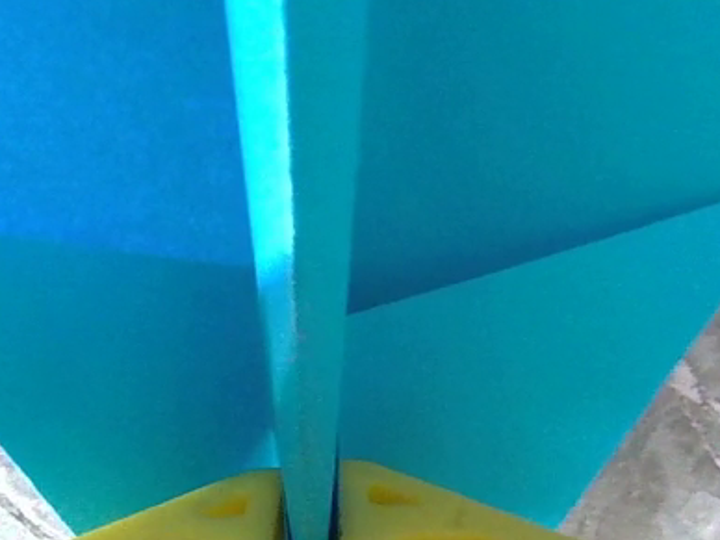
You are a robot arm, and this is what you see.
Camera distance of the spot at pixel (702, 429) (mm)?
around 106 mm
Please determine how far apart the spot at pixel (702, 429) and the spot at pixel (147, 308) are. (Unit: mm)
around 78 mm
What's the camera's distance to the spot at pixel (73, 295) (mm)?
around 74 mm
